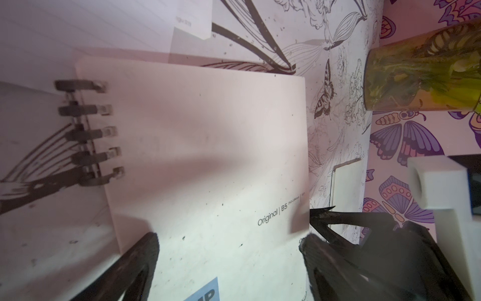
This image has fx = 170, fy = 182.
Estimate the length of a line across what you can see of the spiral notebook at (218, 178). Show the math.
Actual size ≈ 18.7 cm
Edges: (84, 178), (308, 178)
Apparent size = 308 − 84 = 224 px
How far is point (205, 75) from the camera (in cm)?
10.6
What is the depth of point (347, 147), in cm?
36.2
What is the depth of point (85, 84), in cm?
7.4
